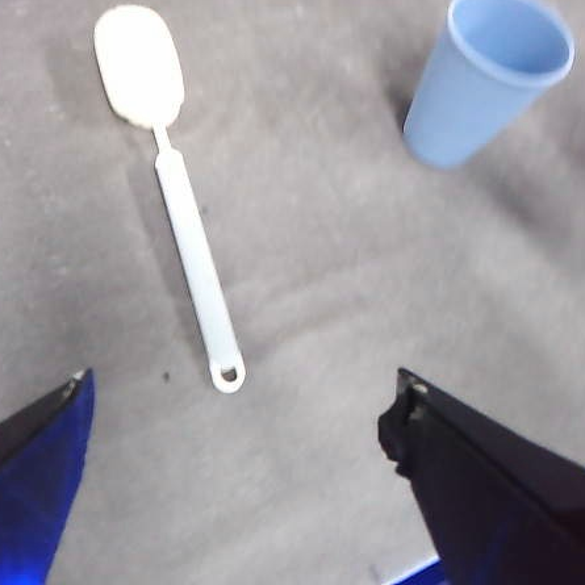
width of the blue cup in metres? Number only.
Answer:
0.071
